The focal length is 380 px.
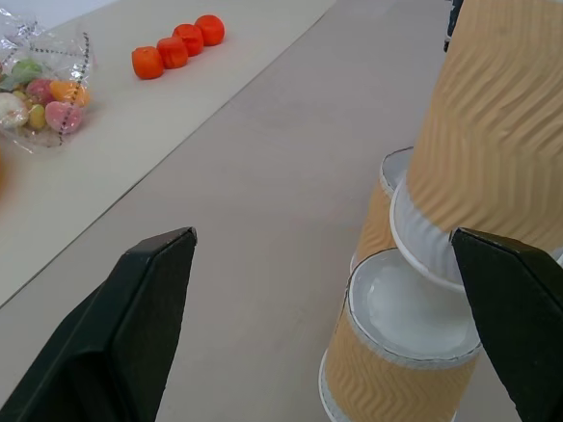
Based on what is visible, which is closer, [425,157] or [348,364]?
[425,157]

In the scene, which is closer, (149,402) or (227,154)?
(149,402)

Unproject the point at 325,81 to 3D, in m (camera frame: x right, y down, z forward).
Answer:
(0.051, -0.152, 0.448)

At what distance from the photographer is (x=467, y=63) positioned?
0.313ft

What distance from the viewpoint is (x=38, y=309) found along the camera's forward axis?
0.812 ft

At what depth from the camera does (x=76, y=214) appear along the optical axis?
1.016ft

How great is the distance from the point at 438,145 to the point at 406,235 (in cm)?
3.4

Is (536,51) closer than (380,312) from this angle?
Yes

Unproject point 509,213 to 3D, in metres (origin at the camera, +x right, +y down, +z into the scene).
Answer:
(0.061, 0.001, 0.099)

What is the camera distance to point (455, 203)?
0.353ft

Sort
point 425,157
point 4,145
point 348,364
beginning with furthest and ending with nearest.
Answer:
point 4,145 > point 348,364 > point 425,157

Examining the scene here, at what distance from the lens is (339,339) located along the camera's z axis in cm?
15.7

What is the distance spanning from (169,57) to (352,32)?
0.860ft

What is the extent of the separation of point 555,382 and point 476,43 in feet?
0.251

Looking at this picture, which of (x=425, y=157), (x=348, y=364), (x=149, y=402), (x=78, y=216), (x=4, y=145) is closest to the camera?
(x=149, y=402)

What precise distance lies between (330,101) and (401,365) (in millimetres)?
333

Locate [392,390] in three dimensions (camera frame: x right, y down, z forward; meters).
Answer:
(0.041, 0.067, 0.139)

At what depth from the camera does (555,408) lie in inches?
2.49

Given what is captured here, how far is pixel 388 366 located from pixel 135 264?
9.8 cm

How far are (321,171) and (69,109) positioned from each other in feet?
0.863

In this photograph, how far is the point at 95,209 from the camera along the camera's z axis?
312 mm

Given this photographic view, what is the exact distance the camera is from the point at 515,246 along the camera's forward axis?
80 millimetres

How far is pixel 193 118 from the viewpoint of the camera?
0.406 meters
